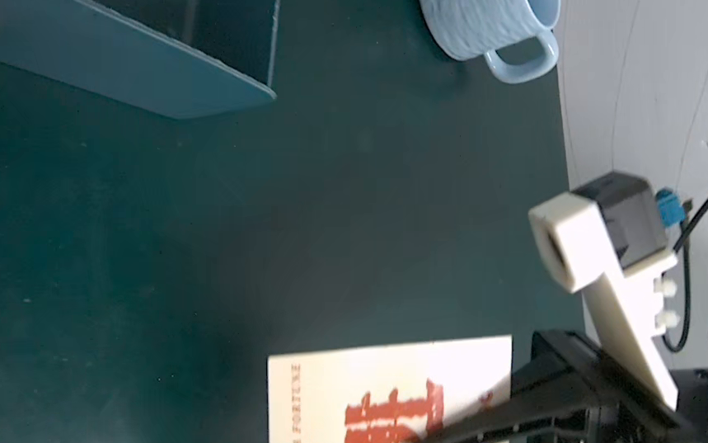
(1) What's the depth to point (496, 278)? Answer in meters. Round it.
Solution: 0.49
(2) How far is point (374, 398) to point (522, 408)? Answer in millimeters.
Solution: 62
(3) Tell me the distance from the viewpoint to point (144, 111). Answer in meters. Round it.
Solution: 0.26
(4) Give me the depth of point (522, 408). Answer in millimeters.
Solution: 226
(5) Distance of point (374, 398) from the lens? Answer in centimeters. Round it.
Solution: 22
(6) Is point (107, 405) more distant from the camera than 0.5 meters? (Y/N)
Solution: N
